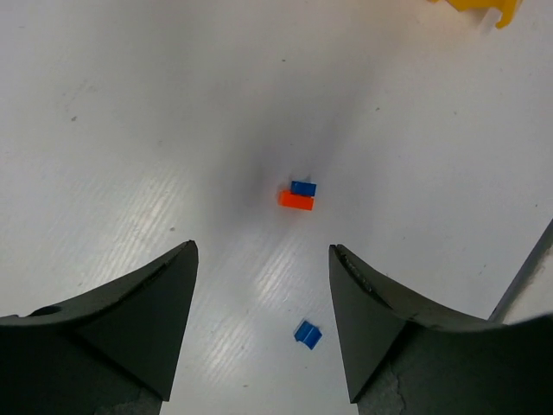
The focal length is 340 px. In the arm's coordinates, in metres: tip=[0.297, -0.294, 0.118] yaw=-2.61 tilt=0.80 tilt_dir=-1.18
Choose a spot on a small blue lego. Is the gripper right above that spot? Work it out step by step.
Small blue lego: at (308, 333)
Spot straight below the gripper: (248, 220)
Error right in the image ≈ 0.049 m
Error up in the image ≈ -0.093 m
Image right, in the arm's axes = (cos(yaw), sin(yaw)) = (cos(-2.61), sin(-2.61)) = (-0.862, -0.507)
Image up, in the arm's axes = (-sin(yaw), cos(yaw)) = (0.507, -0.862)
Move = error right × image right + error up × image up = 0.049 × (-0.862, -0.507) + (-0.093) × (0.507, -0.862) = (-0.089, 0.055) m
Target = tip + move = (0.297, -0.294) + (-0.089, 0.055) = (0.208, -0.239) m
Distance to move = √((-0.089)² + 0.055²) = 0.105 m
Lined up (within 0.02 m)? 0.105 ≥ 0.02, so no
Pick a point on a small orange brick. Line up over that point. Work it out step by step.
Small orange brick: at (289, 199)
Spot straight below the gripper: (248, 220)
Error right in the image ≈ 0.029 m
Error up in the image ≈ 0.016 m
Image right, in the arm's axes = (cos(yaw), sin(yaw)) = (cos(-2.61), sin(-2.61)) = (-0.862, -0.507)
Image up, in the arm's axes = (-sin(yaw), cos(yaw)) = (0.507, -0.862)
Move = error right × image right + error up × image up = 0.029 × (-0.862, -0.507) + 0.016 × (0.507, -0.862) = (-0.017, -0.028) m
Target = tip + move = (0.297, -0.294) + (-0.017, -0.028) = (0.280, -0.322) m
Distance to move = √((-0.017)² + (-0.028)²) = 0.033 m
Already lined up (within 0.02 m)? 0.033 ≥ 0.02, so no
